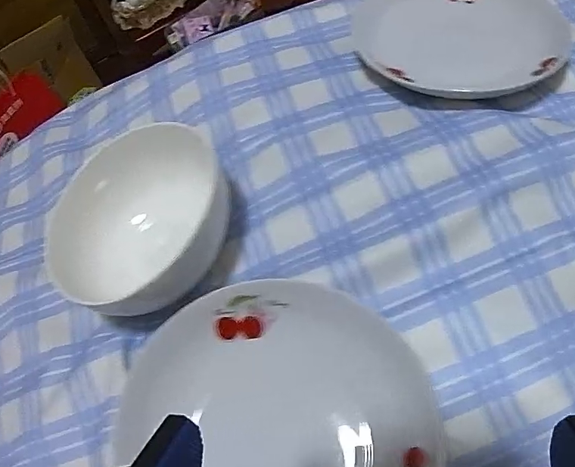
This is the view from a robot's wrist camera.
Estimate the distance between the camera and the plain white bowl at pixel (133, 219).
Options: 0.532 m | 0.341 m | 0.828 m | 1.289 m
0.341 m
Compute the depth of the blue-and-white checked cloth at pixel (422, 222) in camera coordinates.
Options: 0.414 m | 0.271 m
0.271 m
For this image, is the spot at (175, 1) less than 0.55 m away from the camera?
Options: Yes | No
No
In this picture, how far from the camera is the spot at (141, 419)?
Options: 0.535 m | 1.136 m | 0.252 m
0.252 m
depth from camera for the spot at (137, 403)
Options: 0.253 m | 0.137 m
0.253 m
